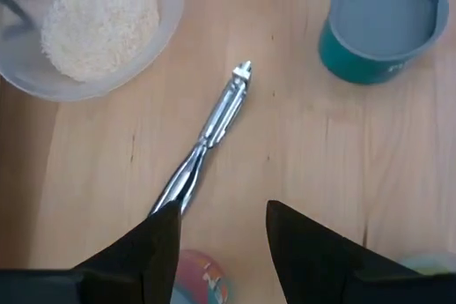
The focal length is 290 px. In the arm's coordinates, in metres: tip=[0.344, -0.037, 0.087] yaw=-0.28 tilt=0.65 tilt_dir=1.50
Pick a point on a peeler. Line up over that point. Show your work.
Peeler: at (207, 140)
Where the gripper would land: (233, 226)
Offset right in the image ~ -0.015 m
Offset up in the image ~ 0.058 m
Image right, in the arm's axes = (cos(yaw), sin(yaw)) = (cos(-0.28), sin(-0.28)) = (0.961, -0.276)
Image up, in the arm's axes = (-sin(yaw), cos(yaw)) = (0.276, 0.961)
Move = offset right * image right + offset up * image up = -0.015 * (0.961, -0.276) + 0.058 * (0.276, 0.961) = (0.002, 0.060) m
Goal = tip + move = (0.344, -0.037) + (0.002, 0.060) = (0.346, 0.023) m
Length of the move = sqrt(0.002**2 + 0.060**2) = 0.060 m
Lined up already (within 0.02 m)? 0.060 >= 0.02, so no
